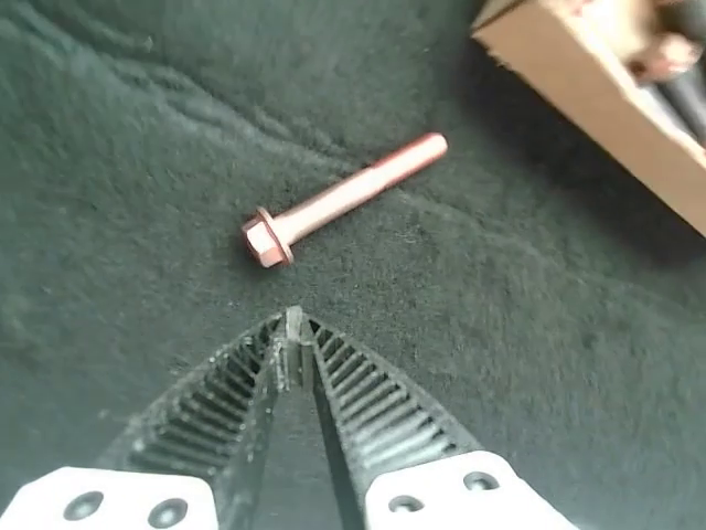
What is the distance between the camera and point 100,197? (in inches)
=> 5.8
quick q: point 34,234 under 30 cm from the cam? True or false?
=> true
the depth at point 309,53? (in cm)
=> 15.5
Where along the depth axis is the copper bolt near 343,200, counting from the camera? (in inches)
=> 6.2
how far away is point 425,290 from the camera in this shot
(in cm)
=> 17.7
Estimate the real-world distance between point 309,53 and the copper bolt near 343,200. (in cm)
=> 4.6
